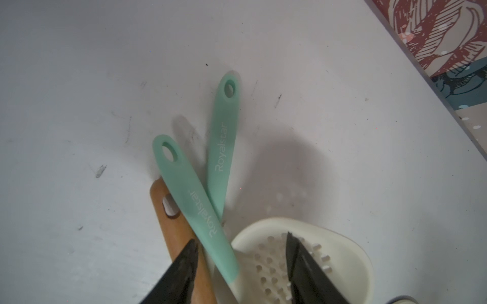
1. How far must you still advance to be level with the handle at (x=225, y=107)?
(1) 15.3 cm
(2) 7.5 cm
(2)
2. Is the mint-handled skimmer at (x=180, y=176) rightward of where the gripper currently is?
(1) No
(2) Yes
(1)
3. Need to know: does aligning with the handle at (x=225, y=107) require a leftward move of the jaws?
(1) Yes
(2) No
(1)
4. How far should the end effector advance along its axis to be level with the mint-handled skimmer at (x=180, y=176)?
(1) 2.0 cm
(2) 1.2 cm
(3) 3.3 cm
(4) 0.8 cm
(3)
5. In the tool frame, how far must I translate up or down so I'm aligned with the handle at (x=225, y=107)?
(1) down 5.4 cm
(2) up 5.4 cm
(2)
